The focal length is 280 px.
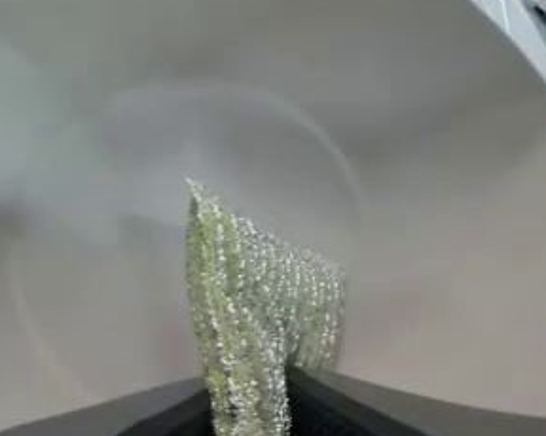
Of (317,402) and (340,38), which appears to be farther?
(340,38)

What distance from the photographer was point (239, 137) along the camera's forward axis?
16.0 centimetres

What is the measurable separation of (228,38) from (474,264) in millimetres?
189

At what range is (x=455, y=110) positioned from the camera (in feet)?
0.438

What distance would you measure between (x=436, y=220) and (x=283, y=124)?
0.335 ft

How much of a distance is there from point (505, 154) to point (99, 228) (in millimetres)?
235

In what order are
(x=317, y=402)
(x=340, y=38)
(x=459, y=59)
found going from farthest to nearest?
(x=340, y=38), (x=459, y=59), (x=317, y=402)

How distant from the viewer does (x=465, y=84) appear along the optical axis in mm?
124

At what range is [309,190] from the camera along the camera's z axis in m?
0.157

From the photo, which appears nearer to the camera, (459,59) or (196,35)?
(459,59)

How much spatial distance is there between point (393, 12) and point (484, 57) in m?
0.049

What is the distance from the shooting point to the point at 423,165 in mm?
149

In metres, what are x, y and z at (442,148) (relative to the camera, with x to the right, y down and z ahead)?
(0.093, -0.039, 0.144)

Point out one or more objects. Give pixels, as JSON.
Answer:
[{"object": "greenish-silver mesh scrubber", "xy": [260, 349]}]

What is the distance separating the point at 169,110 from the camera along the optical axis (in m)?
0.157

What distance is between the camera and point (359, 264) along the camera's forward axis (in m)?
0.154

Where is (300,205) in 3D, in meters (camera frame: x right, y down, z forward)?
(0.015, -0.007, 0.156)

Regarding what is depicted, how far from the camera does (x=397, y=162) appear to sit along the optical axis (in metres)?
0.152
